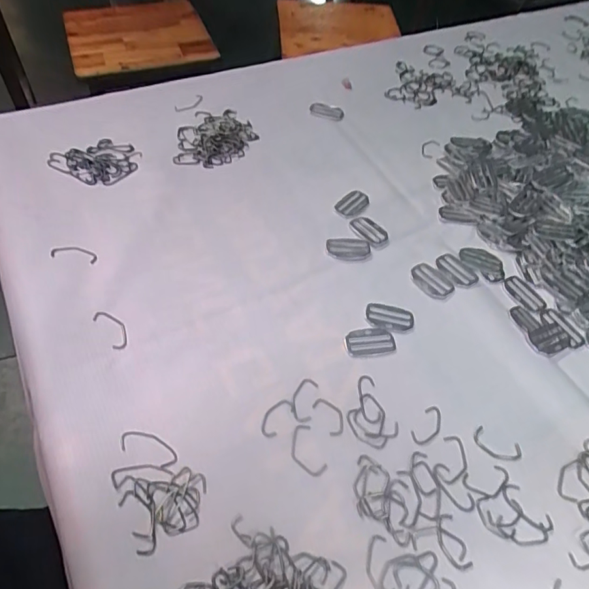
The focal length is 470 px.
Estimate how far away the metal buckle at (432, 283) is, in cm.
47.9
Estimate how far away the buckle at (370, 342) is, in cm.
43.5
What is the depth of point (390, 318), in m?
0.448
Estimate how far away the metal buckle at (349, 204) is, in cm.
54.2
